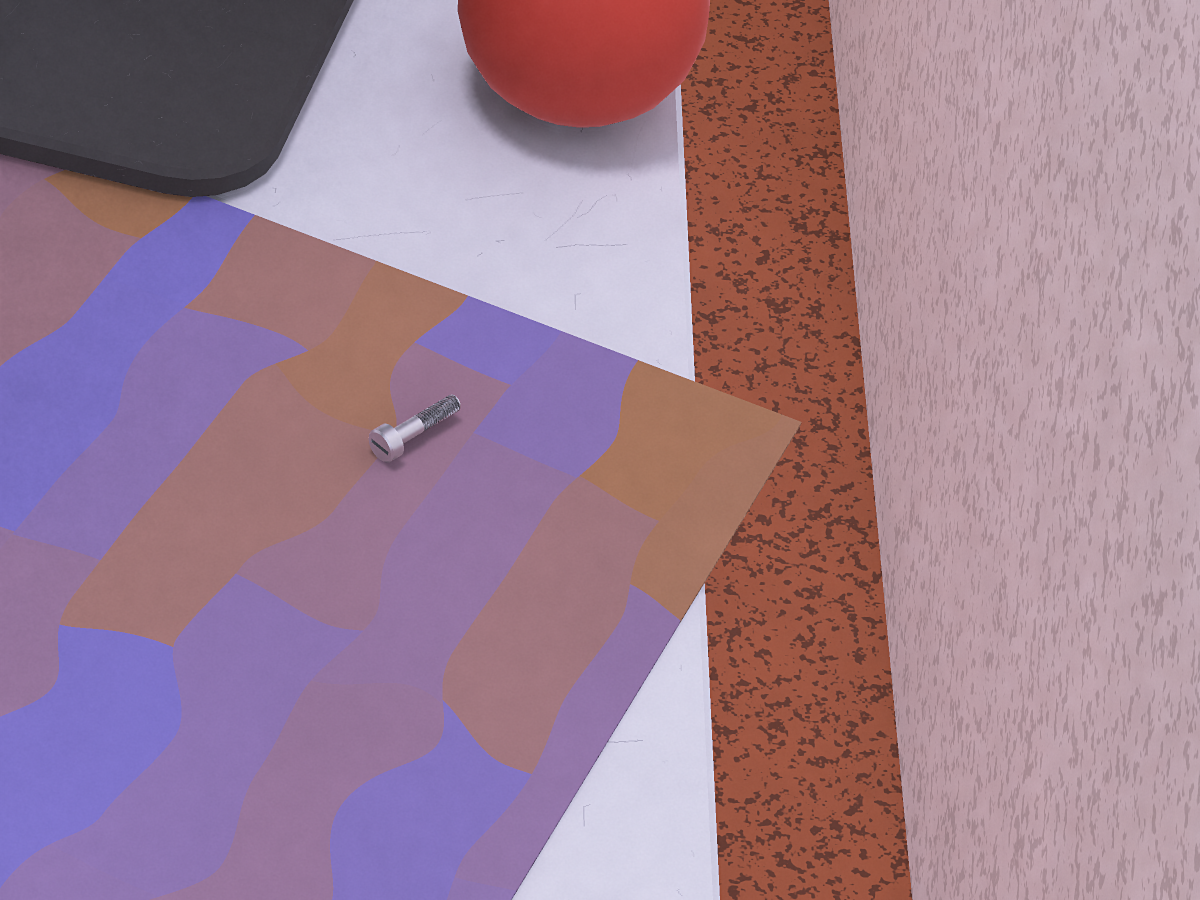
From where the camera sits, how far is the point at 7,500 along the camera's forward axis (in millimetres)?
994

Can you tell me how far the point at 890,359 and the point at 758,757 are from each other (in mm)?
253

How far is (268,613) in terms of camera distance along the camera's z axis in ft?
3.201

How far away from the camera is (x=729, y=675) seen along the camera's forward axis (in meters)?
2.055

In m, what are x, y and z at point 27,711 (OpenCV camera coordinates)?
(-0.138, 0.063, 0.944)

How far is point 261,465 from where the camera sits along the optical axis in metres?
1.012

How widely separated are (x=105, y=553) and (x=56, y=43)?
0.192 metres

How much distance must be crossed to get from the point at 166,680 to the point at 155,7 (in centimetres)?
25.1

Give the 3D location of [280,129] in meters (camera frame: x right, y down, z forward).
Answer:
(-0.089, -0.090, 1.095)

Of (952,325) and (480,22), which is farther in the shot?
(952,325)

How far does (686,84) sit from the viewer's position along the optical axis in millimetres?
2404

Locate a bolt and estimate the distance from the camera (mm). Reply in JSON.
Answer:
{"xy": [395, 437], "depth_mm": 1013}

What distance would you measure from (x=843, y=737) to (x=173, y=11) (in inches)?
38.53

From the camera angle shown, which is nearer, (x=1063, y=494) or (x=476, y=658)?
(x=476, y=658)

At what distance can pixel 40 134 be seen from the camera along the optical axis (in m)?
1.081

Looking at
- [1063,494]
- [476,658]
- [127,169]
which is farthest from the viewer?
[1063,494]

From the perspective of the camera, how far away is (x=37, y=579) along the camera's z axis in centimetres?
97.6

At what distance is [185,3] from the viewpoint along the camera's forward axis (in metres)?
1.129
